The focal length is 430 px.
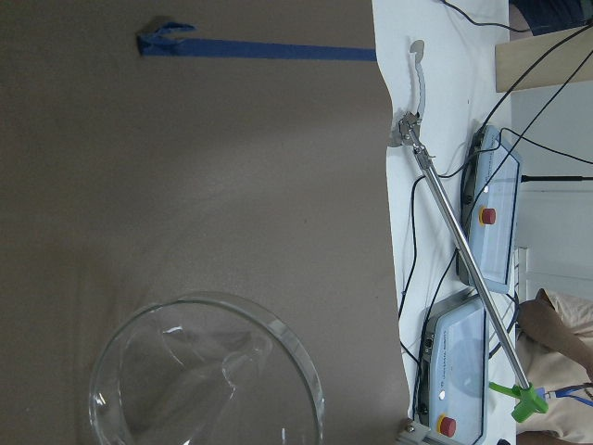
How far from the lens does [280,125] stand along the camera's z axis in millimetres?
295

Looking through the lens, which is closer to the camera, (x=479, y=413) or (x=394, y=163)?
(x=394, y=163)

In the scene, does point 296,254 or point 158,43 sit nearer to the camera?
point 158,43

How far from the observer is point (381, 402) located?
40.8cm

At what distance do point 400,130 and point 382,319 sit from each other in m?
0.287

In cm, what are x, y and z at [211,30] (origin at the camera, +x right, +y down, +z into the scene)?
(-4.9, -11.3, 25.1)

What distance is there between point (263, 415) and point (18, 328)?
165 millimetres

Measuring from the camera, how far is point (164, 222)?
236 millimetres

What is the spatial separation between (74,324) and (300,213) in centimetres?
16.4

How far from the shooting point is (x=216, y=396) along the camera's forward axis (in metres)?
0.263

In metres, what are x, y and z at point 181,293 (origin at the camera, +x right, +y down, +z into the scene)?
(-0.066, 0.040, 0.247)

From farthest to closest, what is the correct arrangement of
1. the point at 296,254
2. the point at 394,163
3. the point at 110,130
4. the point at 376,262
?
the point at 394,163 > the point at 376,262 > the point at 296,254 > the point at 110,130

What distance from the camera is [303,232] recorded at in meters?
0.318

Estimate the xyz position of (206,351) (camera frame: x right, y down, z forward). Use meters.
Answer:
(-0.054, 0.076, 0.257)

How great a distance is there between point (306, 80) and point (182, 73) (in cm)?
10.2

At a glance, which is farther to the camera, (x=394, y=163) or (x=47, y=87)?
(x=394, y=163)

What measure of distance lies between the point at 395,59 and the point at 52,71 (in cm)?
47.7

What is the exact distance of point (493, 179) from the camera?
2.528ft

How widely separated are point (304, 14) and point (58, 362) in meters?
0.265

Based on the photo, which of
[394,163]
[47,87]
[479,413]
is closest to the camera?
[47,87]

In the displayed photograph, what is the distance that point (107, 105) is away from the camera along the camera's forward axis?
21.0cm

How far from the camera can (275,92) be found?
0.290m

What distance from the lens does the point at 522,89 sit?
2.642 ft
